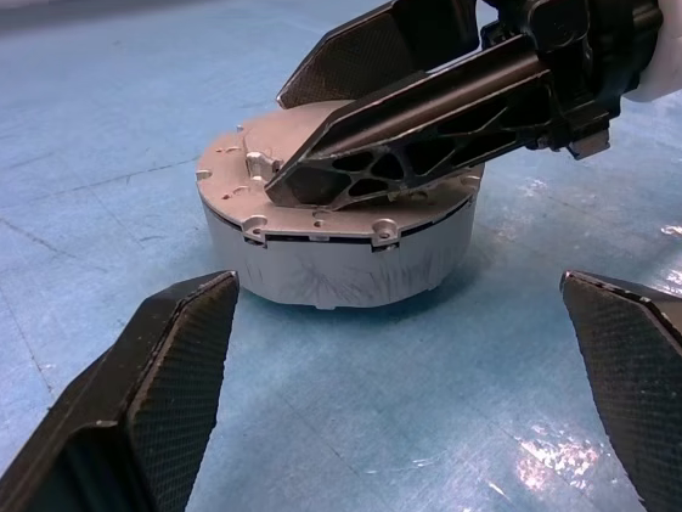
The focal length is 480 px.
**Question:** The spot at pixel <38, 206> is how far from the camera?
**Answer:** 217 millimetres

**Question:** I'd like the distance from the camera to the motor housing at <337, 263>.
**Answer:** 135 millimetres

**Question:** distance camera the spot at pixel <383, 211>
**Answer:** 137 millimetres

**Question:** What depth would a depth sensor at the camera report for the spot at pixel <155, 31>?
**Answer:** 433 millimetres

